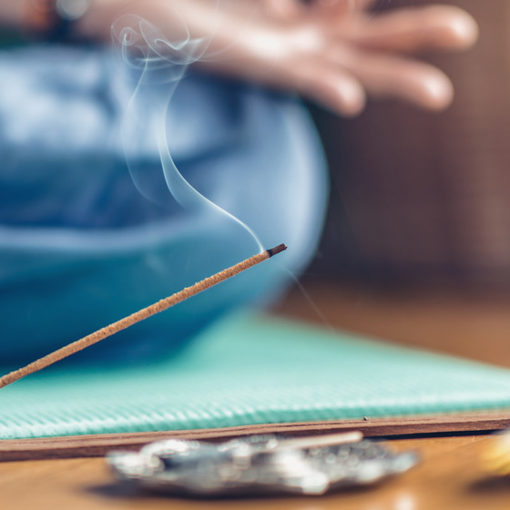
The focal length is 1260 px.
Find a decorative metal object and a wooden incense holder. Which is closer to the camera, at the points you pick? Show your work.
Decorative metal object: pixel (257, 465), depth ≈ 39.1 cm
Wooden incense holder: pixel (138, 441), depth ≈ 46.0 cm
Depths: 39.1 < 46.0
Closer to the camera: decorative metal object
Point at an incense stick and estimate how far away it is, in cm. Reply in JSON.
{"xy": [96, 335], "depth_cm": 45.0}
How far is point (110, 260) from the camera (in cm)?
68.3
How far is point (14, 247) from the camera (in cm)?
67.5
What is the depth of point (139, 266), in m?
0.688
